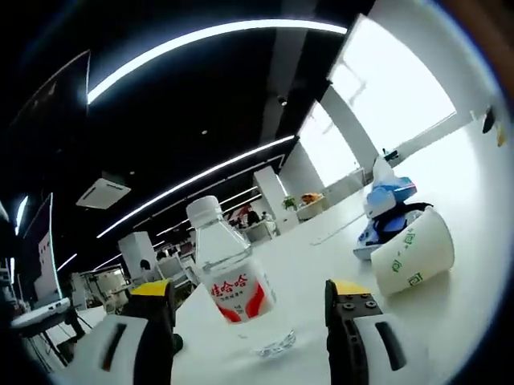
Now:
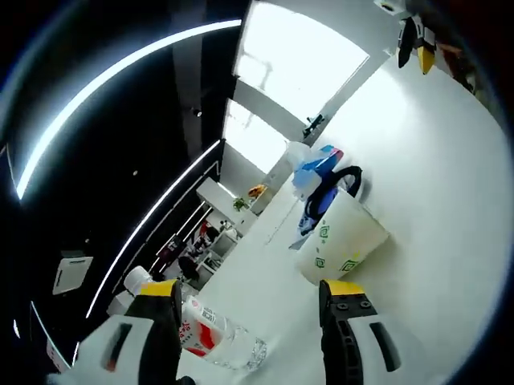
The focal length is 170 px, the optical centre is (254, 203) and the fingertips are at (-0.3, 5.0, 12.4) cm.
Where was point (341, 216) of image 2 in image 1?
[432, 229]
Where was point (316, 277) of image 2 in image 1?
[386, 279]
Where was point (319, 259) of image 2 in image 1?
[396, 262]
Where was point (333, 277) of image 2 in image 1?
[399, 286]
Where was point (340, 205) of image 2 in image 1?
[431, 221]
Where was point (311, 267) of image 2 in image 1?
[386, 268]
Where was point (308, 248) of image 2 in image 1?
[389, 250]
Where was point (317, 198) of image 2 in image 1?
[383, 220]
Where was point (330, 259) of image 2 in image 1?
[406, 266]
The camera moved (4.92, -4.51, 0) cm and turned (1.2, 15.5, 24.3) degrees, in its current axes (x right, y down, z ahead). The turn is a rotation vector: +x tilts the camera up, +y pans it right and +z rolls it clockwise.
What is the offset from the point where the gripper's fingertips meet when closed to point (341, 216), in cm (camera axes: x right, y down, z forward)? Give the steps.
Match in image 1: (432, 229)
Lens distortion: too large to triangulate
Depth by eye ≈ 13.1 cm
Right of the camera ≈ 7.4 cm
Down from the camera ≈ 1.1 cm
Offset = (right, down, depth) - fingertips = (7.4, 1.1, 13.1) - (-0.3, 5.0, 12.4) = (7.7, -3.9, 0.7) cm
Between the fingers? no
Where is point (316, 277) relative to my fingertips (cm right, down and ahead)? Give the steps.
Match in image 1: (386, 279)
Lens distortion: too large to triangulate
Depth by eye ≈ 14.1 cm
Right of the camera ≈ 5.7 cm
Down from the camera ≈ 6.9 cm
Offset = (right, down, depth) - fingertips = (5.7, 6.9, 14.1) - (-0.3, 5.0, 12.4) = (6.0, 1.9, 1.7) cm
Between the fingers? no
